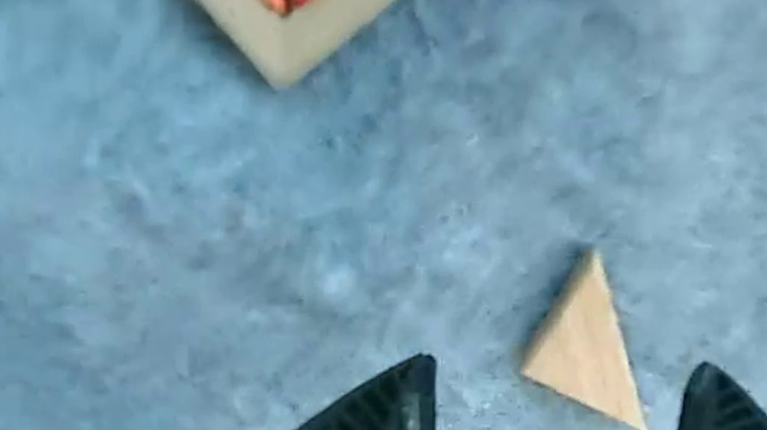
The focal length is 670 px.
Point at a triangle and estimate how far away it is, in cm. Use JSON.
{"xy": [588, 347], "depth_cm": 15.1}
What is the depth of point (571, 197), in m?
0.147
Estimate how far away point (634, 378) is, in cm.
16.2
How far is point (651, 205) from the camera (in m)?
0.149
